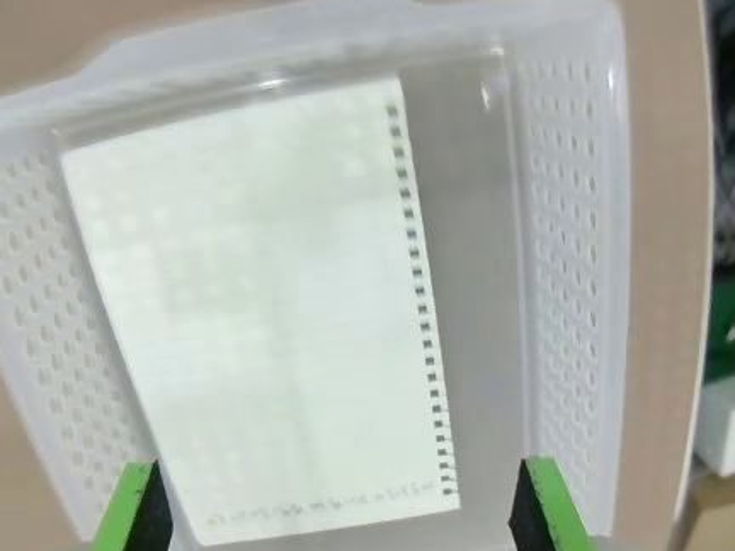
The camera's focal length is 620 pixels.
direct distance the spot at (x=330, y=133)–the basket near (x=567, y=218) (inches): 4
which nearer the spot at (x=218, y=272) or the basket near (x=567, y=218): basket near (x=567, y=218)
depth to the spot at (x=370, y=340) (inches): 11
camera-to-paper near (x=261, y=305) distance (inches): 10
the spot at (x=575, y=16) or the spot at (x=259, y=398) in front: spot at (x=575, y=16)
the spot at (x=330, y=133) depth (from camera) (inches): 9
more distant: the spot at (x=575, y=344) or the spot at (x=9, y=305): spot at (x=575, y=344)
